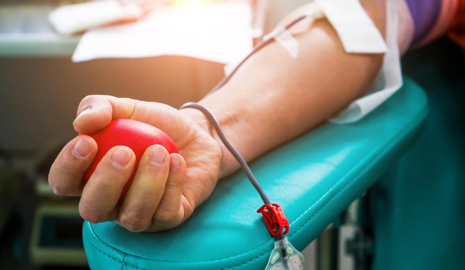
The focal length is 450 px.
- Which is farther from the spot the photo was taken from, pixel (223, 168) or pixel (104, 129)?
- pixel (223, 168)
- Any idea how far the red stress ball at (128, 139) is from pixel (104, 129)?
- 2 centimetres
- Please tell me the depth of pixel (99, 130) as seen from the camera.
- 30 centimetres
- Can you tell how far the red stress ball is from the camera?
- 30 centimetres
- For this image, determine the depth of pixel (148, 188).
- 29 centimetres
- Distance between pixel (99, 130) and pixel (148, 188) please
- 5 centimetres
